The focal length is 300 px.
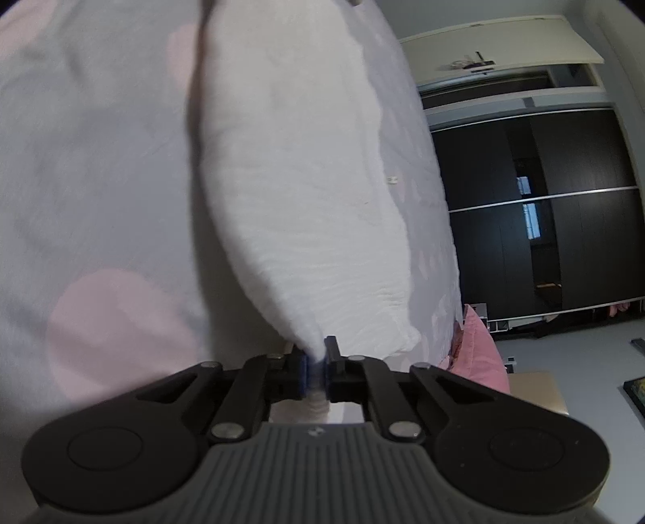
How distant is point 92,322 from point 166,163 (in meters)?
0.09

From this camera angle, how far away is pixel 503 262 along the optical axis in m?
1.84

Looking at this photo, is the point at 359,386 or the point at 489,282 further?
the point at 489,282

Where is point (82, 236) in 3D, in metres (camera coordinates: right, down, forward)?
(-0.096, -0.014, 0.093)

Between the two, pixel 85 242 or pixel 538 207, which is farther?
pixel 538 207

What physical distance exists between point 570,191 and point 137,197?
7.908 ft

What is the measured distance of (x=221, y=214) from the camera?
0.14 metres

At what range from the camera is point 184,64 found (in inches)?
5.43

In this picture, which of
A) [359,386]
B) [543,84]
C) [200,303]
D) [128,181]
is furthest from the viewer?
[543,84]

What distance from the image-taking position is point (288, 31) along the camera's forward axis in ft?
0.70

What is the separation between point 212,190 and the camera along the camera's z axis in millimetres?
142

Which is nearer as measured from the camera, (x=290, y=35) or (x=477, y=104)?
(x=290, y=35)

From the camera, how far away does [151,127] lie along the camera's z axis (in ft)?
0.40

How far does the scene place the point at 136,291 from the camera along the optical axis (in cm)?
11.5

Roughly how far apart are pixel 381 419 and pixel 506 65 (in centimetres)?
249.8

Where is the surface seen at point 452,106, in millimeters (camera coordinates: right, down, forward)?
(998, -1264, 1906)

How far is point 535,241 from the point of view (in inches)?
68.29

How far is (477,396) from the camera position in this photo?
0.07 m

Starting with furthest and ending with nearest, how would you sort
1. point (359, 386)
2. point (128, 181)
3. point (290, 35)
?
1. point (290, 35)
2. point (128, 181)
3. point (359, 386)

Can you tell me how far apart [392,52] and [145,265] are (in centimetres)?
110.8

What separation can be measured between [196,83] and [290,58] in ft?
0.35

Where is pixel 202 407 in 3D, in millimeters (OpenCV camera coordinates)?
(-31, 35, 69)

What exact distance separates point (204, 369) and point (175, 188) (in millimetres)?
97
